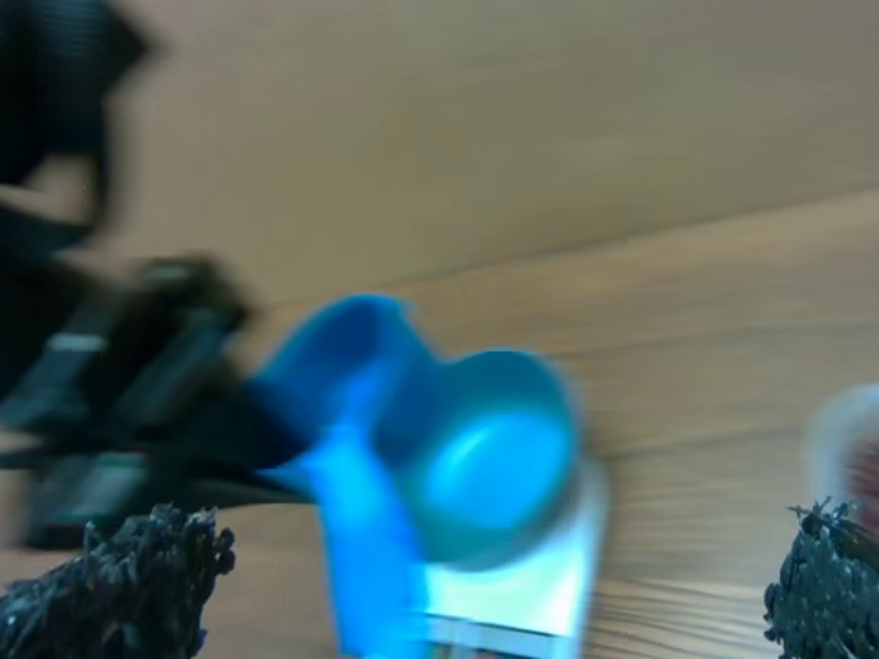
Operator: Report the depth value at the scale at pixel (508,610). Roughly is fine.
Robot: ~40 cm
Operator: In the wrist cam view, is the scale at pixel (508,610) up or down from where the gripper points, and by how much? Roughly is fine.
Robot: down by 27 cm
